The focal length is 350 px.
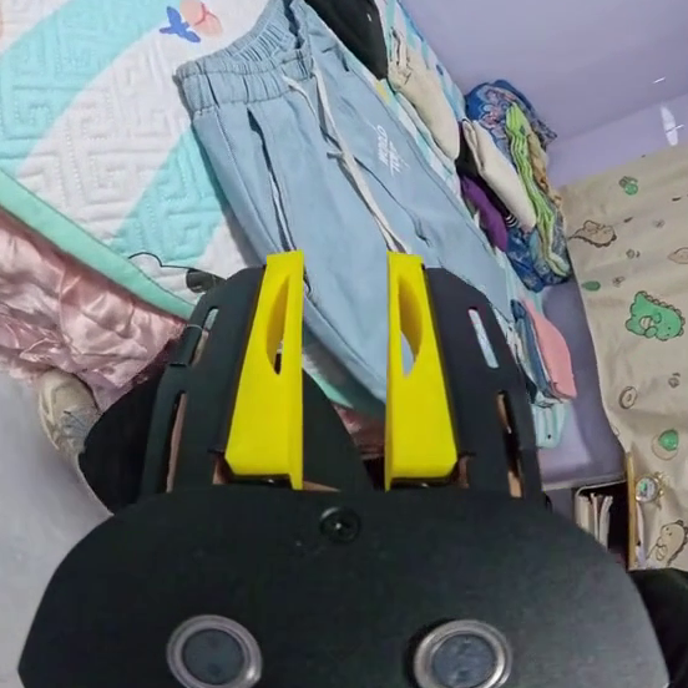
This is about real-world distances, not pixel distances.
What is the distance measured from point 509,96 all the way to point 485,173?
1.18m

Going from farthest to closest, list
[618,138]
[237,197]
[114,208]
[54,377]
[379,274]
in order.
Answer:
[618,138] → [54,377] → [379,274] → [237,197] → [114,208]

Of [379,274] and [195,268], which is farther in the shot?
[379,274]

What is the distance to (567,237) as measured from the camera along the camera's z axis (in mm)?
1753

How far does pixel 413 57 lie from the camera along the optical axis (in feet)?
2.83

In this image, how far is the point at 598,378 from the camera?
143.9cm

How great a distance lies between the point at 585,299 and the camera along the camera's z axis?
1.52 metres

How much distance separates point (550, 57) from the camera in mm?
1404

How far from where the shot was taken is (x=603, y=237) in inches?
61.33

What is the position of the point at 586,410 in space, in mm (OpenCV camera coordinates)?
(1200, 401, 1536)

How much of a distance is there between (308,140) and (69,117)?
255mm

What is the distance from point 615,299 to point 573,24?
161.5 centimetres

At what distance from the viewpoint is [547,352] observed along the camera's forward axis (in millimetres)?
1263

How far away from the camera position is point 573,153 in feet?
6.04

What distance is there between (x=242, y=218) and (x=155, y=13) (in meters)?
0.24

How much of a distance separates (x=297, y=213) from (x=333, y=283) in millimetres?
89

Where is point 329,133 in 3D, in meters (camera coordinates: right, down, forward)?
(-0.022, -0.303, 0.448)

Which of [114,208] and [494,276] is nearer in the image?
[114,208]

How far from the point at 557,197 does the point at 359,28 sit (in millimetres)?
1614

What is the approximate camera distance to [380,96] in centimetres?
64.9

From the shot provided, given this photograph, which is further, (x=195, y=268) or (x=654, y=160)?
(x=654, y=160)

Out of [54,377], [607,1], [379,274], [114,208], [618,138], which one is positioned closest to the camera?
[114,208]

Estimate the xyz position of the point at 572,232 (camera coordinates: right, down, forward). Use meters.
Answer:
(1.374, -0.593, 1.750)
